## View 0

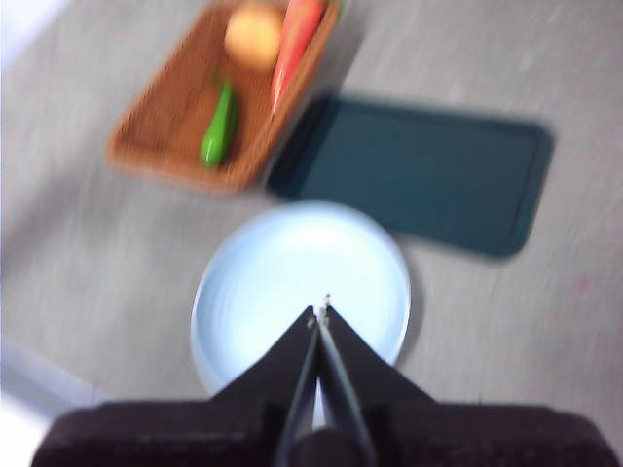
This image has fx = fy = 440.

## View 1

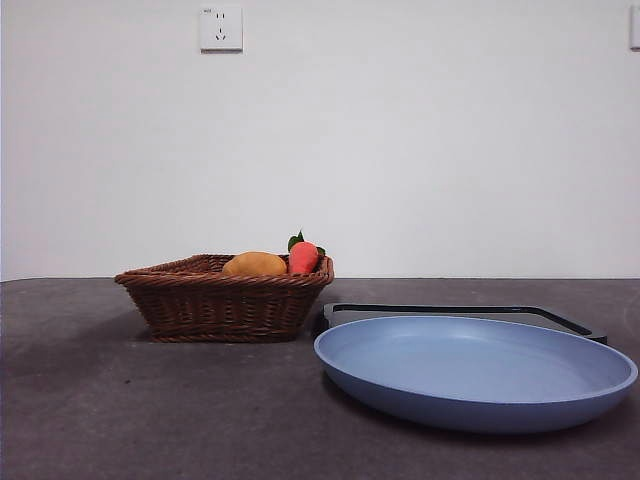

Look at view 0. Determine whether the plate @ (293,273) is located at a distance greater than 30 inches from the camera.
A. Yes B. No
B. No
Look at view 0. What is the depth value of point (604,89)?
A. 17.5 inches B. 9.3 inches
A. 17.5 inches
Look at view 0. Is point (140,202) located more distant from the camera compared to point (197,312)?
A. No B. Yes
B. Yes
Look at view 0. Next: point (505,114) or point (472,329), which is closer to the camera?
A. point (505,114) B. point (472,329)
B. point (472,329)
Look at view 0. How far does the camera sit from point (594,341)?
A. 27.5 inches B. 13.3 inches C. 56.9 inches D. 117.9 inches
B. 13.3 inches
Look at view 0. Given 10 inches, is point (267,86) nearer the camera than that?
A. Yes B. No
B. No
